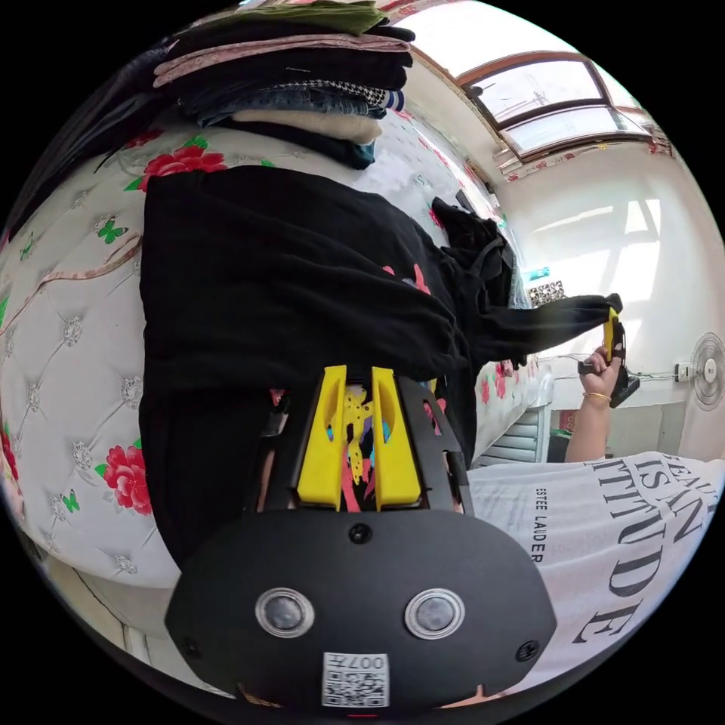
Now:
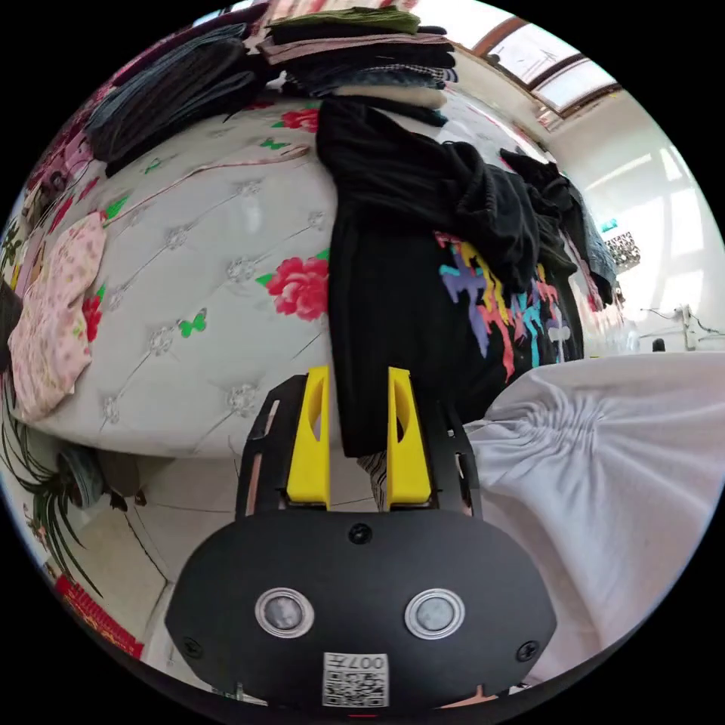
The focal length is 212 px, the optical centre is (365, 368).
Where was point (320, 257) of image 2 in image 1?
[137, 446]
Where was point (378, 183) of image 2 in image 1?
[189, 334]
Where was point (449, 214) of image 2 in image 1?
[292, 362]
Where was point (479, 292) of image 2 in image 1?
hidden
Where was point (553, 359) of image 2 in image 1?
hidden
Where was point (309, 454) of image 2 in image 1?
moved
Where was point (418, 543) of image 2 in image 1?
on the gripper
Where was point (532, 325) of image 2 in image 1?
hidden
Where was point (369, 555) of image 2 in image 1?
on the gripper
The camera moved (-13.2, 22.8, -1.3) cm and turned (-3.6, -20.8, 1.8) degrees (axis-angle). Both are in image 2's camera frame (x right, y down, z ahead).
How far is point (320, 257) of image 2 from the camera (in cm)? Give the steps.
In image 1: (137, 446)
Lens distortion: too large to triangulate
Estimated depth ≈ 24.7 cm
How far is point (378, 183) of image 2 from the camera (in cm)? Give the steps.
In image 1: (189, 334)
Lens distortion: too large to triangulate
Estimated depth ≈ 24.3 cm
